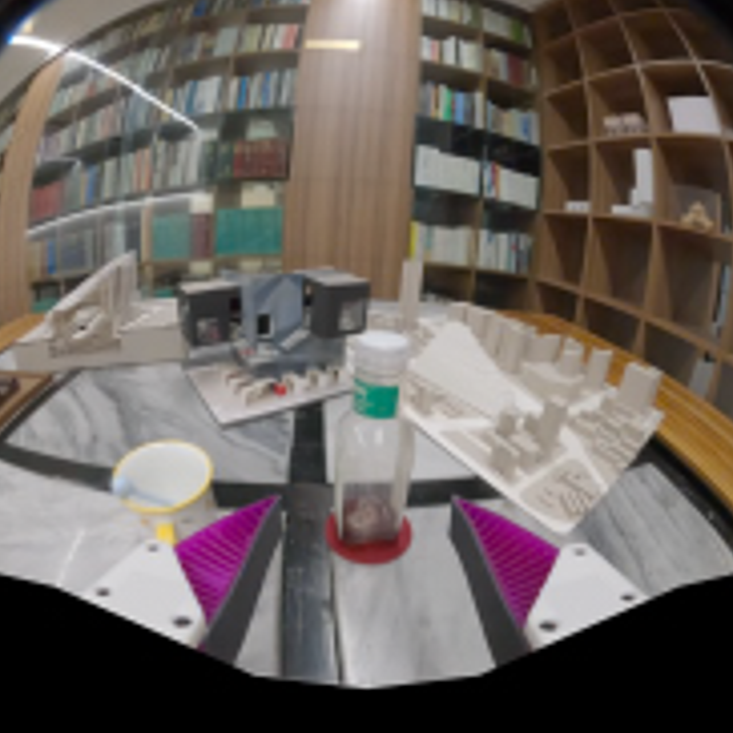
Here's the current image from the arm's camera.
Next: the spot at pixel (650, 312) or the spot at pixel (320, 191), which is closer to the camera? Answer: spot at pixel (650, 312)
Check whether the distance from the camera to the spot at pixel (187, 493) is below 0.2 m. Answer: no
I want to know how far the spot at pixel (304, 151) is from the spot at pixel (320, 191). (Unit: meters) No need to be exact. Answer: 0.3
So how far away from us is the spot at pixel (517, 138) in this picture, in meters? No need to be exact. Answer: 1.9
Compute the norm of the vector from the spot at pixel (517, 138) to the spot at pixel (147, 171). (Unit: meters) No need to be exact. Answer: 2.5
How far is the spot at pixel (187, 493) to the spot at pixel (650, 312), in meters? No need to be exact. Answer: 1.9
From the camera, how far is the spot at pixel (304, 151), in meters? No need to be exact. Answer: 1.8
